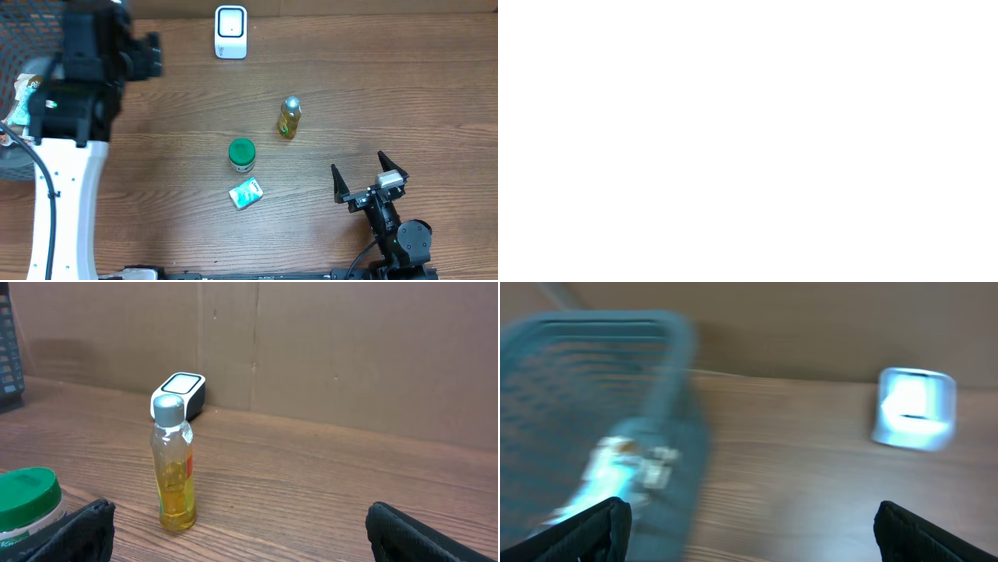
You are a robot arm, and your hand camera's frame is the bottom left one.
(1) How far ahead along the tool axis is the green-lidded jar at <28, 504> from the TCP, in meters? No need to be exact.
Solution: 0.10
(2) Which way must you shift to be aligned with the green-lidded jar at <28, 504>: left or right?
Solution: left
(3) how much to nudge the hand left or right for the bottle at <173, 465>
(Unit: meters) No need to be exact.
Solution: 0.08 to the left
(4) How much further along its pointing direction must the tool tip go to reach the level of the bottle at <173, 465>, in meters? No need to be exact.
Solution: 0.16
